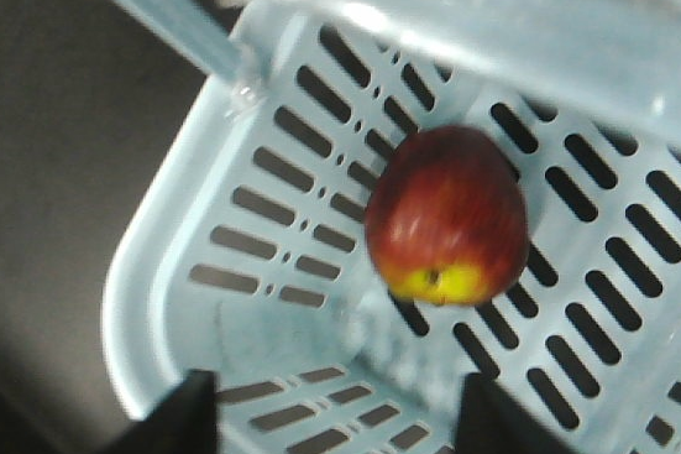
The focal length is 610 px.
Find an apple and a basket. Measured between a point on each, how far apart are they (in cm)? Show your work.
Apple: at (444, 220), depth ≈ 23.8 cm
Basket: at (244, 277), depth ≈ 25.7 cm
Gap in the image plane ≈ 8.4 cm
Depth gap = 25.7 − 23.8 = 1.9 cm
Straight-line distance = √(gap in the image plane² + depth gap²) = √(8.4² + 1.9²) = 8.6 cm
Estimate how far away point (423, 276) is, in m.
0.25
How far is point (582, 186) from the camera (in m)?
0.29
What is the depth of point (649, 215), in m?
0.28
